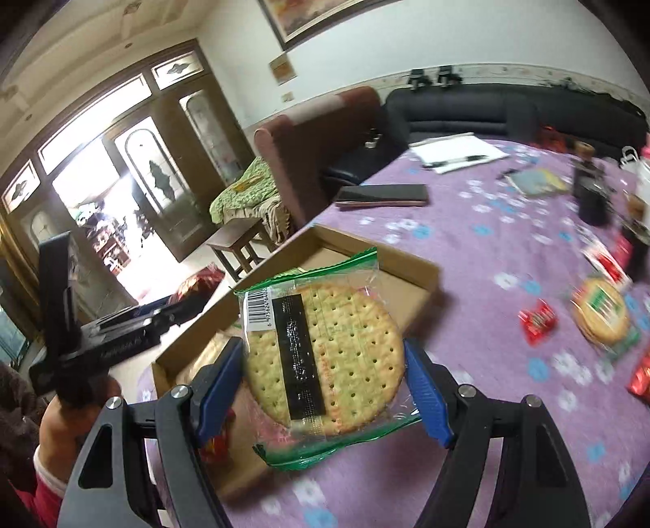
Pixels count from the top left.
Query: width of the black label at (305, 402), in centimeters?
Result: 1.5 cm.
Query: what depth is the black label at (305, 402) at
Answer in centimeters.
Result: 9.2 cm.
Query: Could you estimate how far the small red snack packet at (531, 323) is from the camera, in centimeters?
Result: 16.5 cm.
